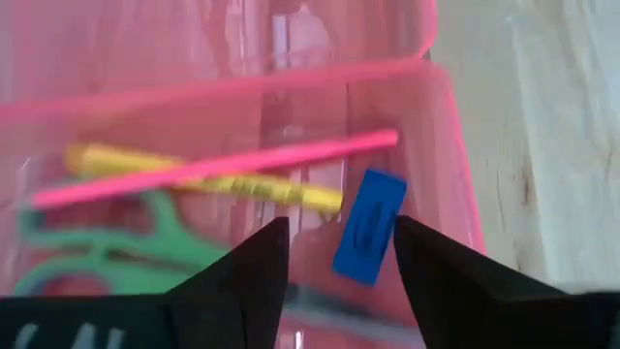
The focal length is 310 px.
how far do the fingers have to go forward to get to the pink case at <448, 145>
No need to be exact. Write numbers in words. Five centimetres.
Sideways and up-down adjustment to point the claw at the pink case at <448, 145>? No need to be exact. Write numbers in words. Right five centimetres, up two centimetres.
